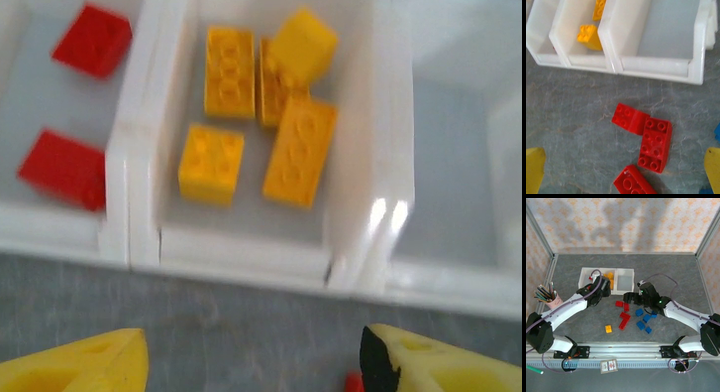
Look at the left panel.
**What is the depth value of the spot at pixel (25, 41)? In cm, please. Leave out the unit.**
26.4

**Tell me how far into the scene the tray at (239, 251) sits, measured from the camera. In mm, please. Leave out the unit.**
202

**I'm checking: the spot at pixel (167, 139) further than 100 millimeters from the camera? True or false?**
True.

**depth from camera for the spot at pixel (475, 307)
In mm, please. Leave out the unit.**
224

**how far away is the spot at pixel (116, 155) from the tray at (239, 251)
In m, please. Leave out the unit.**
0.077

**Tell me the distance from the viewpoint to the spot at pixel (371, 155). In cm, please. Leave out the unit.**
19.1

